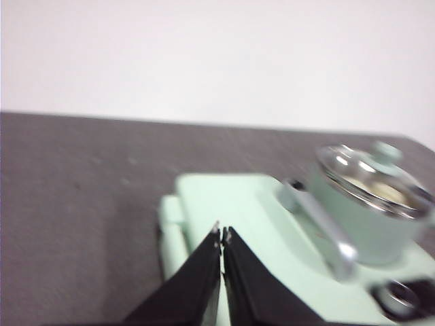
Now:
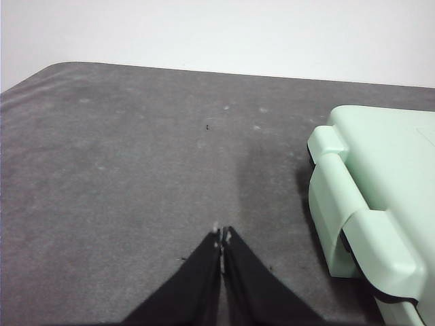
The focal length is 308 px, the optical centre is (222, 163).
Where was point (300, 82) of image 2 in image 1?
[168, 126]
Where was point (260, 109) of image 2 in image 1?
[129, 159]
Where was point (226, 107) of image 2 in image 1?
[97, 160]
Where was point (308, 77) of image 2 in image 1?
[175, 120]
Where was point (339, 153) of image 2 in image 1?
[179, 224]
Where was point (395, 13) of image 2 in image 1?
[239, 72]
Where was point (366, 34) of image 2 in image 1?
[218, 88]
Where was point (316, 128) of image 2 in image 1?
[163, 198]
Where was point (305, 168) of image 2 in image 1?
hidden
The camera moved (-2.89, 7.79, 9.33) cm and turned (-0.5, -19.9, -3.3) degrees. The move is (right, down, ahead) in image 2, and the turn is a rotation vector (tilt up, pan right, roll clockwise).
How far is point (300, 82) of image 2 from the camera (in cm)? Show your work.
Same point in image 1: (168, 126)
Lens distortion: small
With the camera's turn undone = (168, 126) rotated by (0.5, 19.9, 3.3) degrees = (278, 123)
Parallax in y = 123 − 82 = 41 px
Pixels from centre = 123 − 163 = -40 px
Depth = (focal length × move down − pixels from centre × move ahead) / parallax = (308 × 7.79 − (-40) × 9.33) / 41 = (2399.32 − (-373.2)) / 41 = 2772.52 / 41 = 67.6 cm
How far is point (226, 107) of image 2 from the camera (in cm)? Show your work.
Same point in image 1: (97, 160)
Lens distortion: small
With the camera's turn undone = (97, 160) rotated by (0.5, 19.9, 3.3) degrees = (211, 154)
Parallax in y = 154 − 107 = 47 px
Pixels from centre = 154 − 163 = -9 px
Depth = (focal length × move down − pixels from centre × move ahead) / parallax = (308 × 7.79 − (-9) × 9.33) / 47 = (2399.32 − (-83.97)) / 47 = 2483.29 / 47 = 52.8 cm
